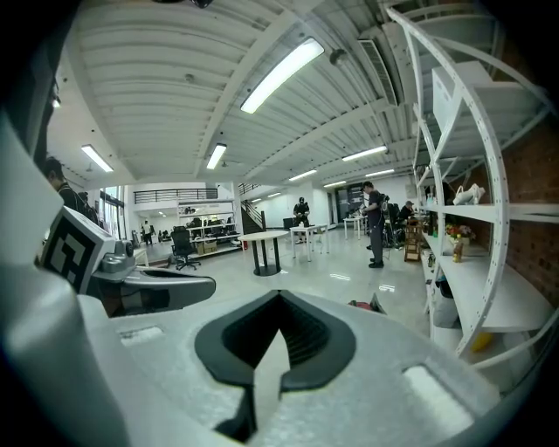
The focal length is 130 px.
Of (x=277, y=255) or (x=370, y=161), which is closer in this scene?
(x=277, y=255)

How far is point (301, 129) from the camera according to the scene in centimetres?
245.8

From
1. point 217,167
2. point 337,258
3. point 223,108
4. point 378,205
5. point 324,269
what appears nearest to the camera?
point 223,108

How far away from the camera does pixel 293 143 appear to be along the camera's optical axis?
114.37 inches

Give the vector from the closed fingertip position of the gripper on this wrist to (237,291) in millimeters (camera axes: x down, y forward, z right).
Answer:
(936, 1728, -649)

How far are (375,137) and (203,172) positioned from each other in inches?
201.05

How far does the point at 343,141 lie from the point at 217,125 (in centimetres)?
304.3

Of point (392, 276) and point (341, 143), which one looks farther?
point (341, 143)

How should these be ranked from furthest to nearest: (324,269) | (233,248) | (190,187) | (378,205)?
(190,187) > (233,248) > (324,269) > (378,205)

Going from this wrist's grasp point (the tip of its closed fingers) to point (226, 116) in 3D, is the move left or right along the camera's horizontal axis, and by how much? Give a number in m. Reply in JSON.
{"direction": "left", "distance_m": 0.922}

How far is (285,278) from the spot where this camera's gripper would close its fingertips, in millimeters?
2224

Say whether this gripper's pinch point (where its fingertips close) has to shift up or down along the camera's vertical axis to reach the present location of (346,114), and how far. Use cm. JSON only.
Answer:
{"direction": "up", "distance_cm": 210.4}

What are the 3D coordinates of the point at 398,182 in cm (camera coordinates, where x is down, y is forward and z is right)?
(-182.4, 435.3, 499.9)

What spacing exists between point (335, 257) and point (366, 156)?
359.0cm

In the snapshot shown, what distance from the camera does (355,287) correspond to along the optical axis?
5.112 ft

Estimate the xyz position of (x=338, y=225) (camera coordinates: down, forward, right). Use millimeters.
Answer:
(-10, 5471, 2514)

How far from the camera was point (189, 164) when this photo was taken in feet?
10.182

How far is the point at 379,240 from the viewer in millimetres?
1924

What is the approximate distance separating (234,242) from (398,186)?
693.2cm

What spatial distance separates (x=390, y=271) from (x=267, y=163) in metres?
4.014

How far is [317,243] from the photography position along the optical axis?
4410 millimetres

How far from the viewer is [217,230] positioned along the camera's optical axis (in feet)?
14.515

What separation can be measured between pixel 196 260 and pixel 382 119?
5.886 meters

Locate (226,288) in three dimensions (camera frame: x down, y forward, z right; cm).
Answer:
(100.5, 192.3, -86.3)

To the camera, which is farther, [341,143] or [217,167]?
[217,167]

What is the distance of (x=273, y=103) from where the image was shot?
168.3cm

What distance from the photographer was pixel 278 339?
3.169 feet
